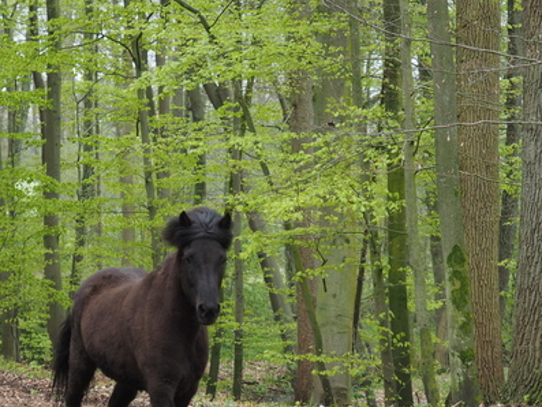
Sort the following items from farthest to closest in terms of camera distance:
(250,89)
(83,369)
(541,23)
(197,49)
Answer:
(250,89), (197,49), (541,23), (83,369)

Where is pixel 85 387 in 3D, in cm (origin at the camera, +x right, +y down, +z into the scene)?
(-166, 164, 1574)

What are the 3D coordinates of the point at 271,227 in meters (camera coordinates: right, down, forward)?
(0.00, 0.78, 57.82)

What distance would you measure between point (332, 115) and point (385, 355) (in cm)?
510

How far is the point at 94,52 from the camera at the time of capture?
42.8 meters

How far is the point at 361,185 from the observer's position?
89.8 feet

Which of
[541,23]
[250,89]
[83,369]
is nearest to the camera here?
[83,369]

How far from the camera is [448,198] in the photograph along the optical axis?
25.0 metres

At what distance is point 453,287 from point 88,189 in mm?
31698

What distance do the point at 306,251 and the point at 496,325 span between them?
7.76 meters

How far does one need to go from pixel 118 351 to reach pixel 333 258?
53.6ft

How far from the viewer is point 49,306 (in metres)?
43.1

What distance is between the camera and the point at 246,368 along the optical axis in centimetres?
5581

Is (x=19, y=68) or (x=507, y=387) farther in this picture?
(x=19, y=68)

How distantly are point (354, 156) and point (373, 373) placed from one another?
17.9m

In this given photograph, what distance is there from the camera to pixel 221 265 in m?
12.7

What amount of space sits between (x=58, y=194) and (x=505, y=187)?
37.8 ft

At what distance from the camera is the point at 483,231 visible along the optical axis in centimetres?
2800

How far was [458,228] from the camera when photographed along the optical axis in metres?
25.2

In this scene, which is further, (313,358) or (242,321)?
(242,321)

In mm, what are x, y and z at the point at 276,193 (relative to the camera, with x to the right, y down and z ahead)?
(85, -160, 27560)

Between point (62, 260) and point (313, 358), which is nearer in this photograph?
point (313, 358)

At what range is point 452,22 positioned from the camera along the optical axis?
35648 mm
